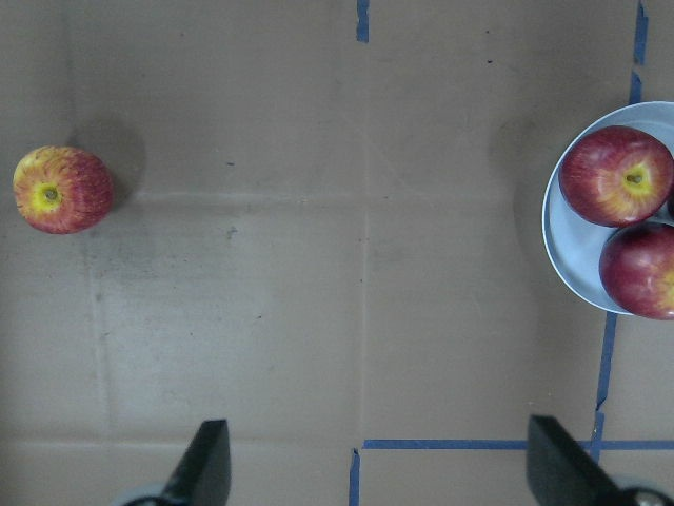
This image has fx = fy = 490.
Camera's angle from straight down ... 10 degrees
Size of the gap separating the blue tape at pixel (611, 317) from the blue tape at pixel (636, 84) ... 18.8 cm
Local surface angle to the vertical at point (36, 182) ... 79 degrees
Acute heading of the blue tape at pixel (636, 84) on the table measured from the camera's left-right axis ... 90 degrees
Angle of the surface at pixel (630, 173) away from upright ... 88 degrees
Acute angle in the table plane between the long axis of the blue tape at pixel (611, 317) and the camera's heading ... 0 degrees
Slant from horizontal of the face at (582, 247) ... 3 degrees
